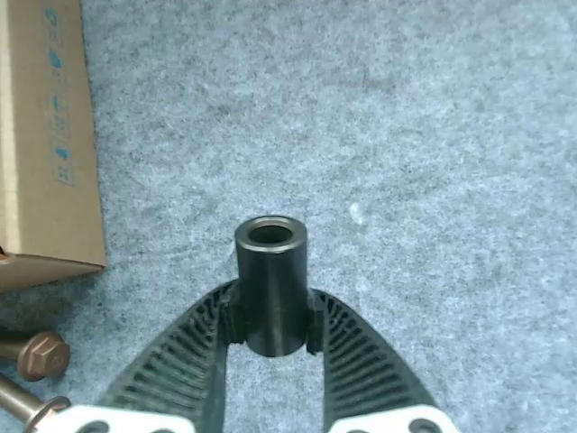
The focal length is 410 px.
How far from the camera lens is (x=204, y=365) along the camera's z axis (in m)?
0.089

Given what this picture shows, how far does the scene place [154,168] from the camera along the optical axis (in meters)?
0.190

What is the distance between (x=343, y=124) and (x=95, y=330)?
142mm

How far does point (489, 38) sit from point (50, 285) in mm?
227

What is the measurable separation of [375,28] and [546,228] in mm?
115

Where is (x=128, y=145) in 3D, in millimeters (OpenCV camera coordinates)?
(-81, -34, 194)

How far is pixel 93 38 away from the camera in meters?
0.209

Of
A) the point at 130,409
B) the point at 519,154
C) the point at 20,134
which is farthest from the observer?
the point at 519,154

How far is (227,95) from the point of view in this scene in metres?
0.192

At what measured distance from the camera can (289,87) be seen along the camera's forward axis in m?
0.189

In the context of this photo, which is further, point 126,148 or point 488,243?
point 126,148

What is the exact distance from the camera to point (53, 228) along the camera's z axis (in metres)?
0.154

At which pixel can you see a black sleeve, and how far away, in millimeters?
[271, 271], 102 millimeters

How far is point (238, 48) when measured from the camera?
197mm

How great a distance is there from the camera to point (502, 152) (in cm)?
17.1

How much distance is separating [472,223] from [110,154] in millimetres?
166

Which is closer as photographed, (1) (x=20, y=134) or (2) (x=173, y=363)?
(2) (x=173, y=363)

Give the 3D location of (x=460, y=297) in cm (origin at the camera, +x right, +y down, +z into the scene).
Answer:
(6.4, 3.2, 16.1)
